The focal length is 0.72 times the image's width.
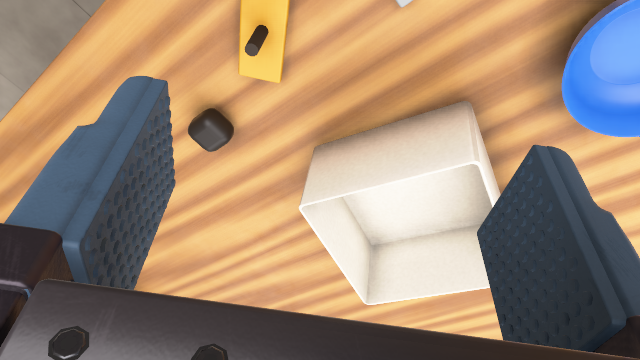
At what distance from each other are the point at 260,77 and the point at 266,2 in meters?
0.087

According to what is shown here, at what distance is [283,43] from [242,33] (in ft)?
0.147

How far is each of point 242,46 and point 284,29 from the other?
5.3 centimetres

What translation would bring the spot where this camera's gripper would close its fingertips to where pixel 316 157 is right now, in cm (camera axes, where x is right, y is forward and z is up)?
(-1.1, 43.8, 2.4)

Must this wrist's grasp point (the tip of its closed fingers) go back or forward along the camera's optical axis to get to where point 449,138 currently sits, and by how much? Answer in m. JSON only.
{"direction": "forward", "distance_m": 0.347}

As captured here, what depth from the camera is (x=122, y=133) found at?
9.8 cm

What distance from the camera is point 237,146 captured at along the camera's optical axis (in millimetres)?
614

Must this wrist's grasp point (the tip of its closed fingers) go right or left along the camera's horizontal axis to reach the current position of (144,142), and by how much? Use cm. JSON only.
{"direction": "left", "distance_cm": 4.5}

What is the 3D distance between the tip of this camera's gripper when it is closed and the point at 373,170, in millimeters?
370

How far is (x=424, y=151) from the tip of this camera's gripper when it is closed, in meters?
0.366

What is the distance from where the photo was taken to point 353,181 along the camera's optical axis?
1.638 feet

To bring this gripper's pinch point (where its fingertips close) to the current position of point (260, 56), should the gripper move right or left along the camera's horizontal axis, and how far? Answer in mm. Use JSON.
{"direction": "left", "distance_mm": 72}

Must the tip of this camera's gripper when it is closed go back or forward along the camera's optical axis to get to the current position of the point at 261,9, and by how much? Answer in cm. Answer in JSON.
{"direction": "forward", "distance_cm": 34.1}

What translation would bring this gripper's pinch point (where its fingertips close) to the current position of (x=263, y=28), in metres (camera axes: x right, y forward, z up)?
(-0.065, 0.347, 0.153)

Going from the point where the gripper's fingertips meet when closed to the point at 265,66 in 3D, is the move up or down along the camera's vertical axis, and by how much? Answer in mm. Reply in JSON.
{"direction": "up", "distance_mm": 122}

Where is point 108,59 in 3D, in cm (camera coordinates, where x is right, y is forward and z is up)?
(-25.3, 55.3, 14.4)

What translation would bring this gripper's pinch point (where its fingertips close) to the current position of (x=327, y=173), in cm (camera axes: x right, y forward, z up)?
(0.2, 40.2, 0.3)

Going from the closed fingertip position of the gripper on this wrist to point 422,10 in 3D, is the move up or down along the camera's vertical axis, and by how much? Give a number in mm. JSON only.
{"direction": "up", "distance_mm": 164}

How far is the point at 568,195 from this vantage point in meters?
0.109

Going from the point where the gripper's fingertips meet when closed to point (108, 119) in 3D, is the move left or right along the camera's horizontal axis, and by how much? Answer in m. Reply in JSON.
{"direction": "left", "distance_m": 0.052}
